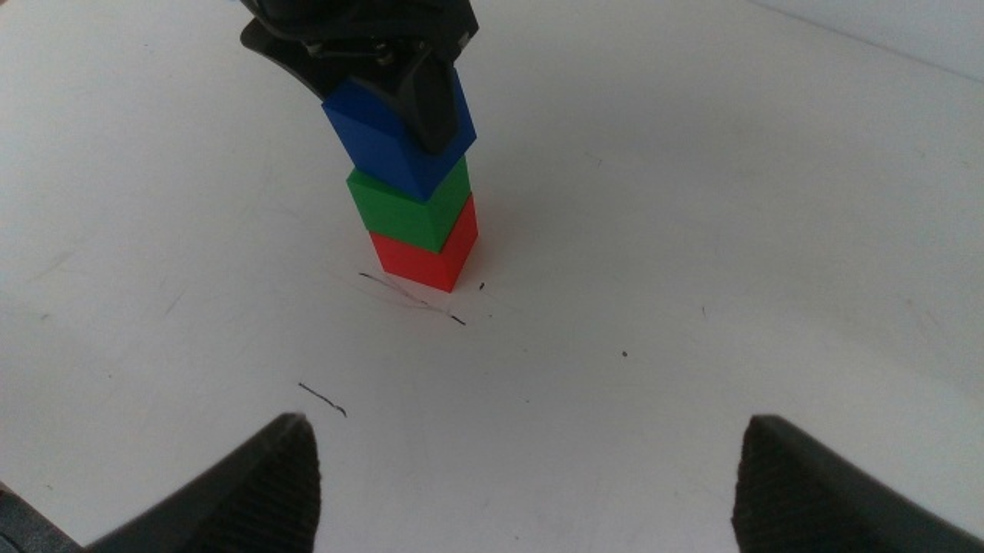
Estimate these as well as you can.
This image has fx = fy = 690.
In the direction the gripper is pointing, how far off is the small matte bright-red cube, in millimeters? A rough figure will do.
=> Approximately 318 mm.
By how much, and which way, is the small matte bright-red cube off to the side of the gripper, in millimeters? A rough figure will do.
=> 55 mm left.
